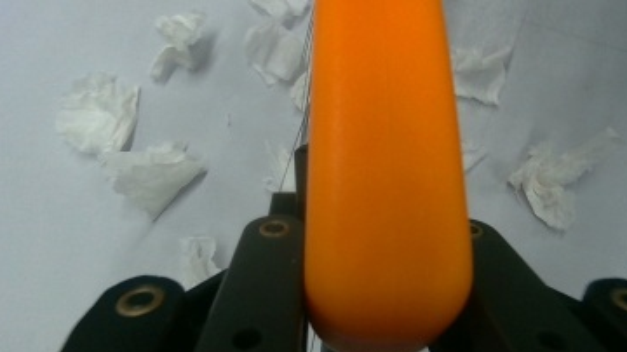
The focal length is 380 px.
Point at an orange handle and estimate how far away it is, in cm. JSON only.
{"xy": [389, 257], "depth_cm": 6.4}
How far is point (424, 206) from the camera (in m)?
0.07
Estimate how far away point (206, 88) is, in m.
0.23
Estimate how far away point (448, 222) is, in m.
0.07
